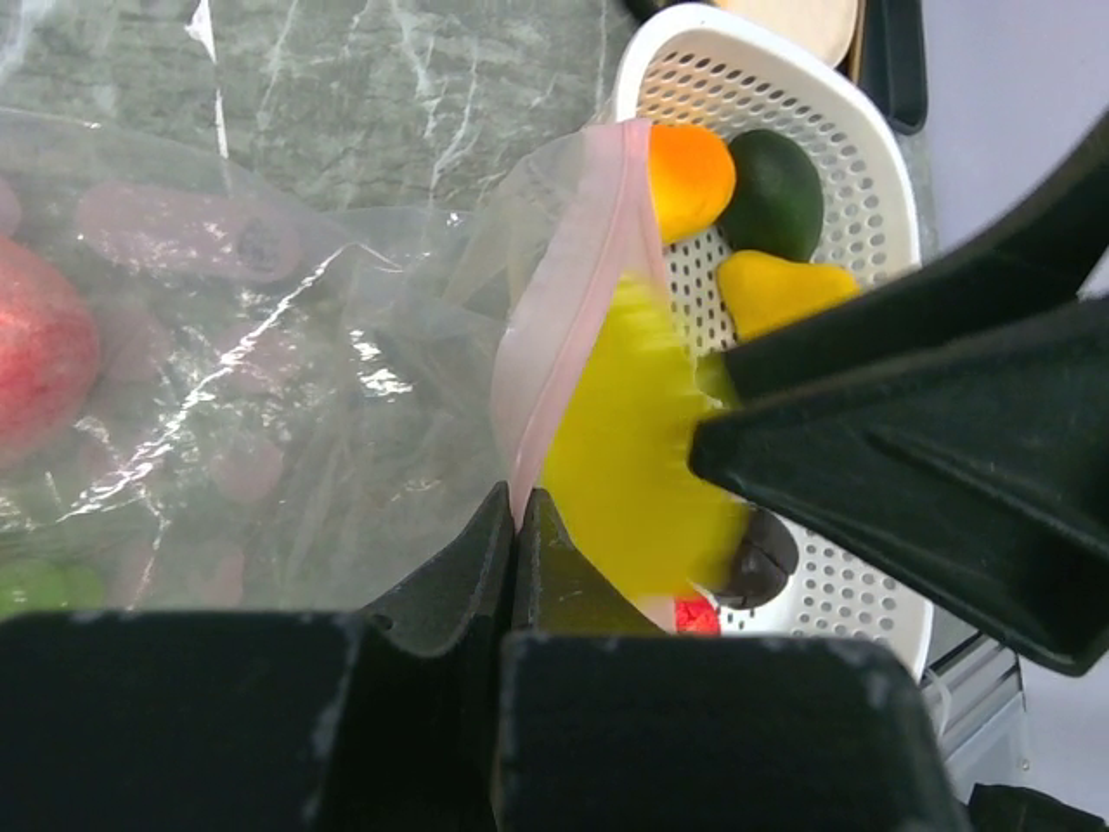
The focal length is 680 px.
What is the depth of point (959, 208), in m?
0.635
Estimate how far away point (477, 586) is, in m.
0.090
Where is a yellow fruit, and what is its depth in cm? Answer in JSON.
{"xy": [690, 165], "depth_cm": 34.0}
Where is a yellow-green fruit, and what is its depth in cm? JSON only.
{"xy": [768, 293], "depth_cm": 39.1}
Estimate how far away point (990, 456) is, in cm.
12.2
